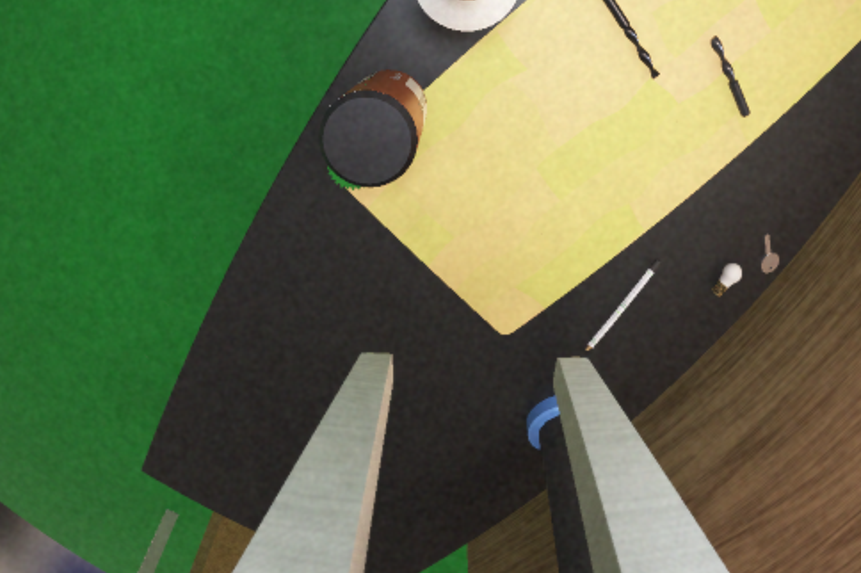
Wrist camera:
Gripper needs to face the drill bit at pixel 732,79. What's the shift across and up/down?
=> right: 252 mm / up: 46 mm
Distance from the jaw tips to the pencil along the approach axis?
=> ~354 mm
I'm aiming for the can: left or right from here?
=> left
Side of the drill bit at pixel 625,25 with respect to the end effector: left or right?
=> right
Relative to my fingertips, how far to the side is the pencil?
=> right: 174 mm
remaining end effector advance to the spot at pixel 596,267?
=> ~357 mm
